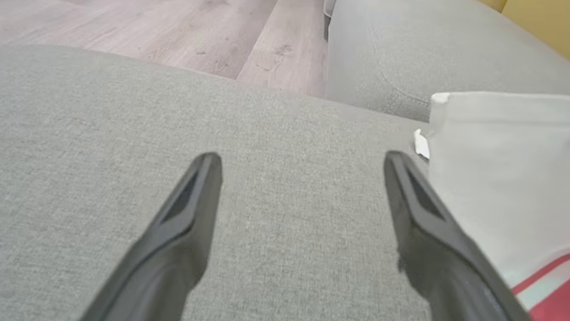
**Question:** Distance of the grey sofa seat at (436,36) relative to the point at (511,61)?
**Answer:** 14.6 cm.

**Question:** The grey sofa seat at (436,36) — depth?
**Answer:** 79.1 cm.

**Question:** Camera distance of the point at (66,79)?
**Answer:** 34.4 cm.

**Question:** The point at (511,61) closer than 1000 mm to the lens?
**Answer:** Yes.

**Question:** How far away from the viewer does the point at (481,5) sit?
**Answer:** 133.5 cm.

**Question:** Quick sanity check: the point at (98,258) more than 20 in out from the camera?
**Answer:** No.

